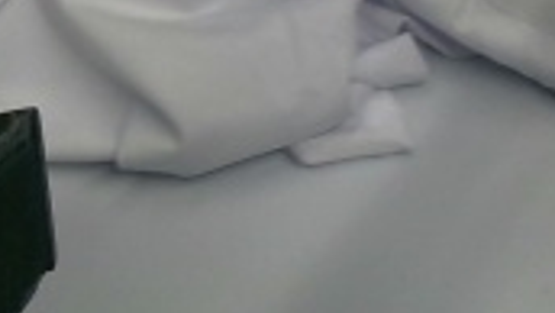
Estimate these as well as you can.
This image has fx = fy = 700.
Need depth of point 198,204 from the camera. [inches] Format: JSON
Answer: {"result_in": 9}
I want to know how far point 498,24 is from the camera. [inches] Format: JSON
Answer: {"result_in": 10}
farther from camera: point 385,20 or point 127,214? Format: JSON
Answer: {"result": "point 385,20"}
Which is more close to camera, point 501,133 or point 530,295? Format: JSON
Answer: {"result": "point 530,295"}
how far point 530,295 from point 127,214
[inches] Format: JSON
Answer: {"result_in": 5}
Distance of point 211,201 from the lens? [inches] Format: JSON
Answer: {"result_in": 9}
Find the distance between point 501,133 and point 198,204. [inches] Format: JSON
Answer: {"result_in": 4}
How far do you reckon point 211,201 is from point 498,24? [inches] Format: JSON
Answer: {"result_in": 5}
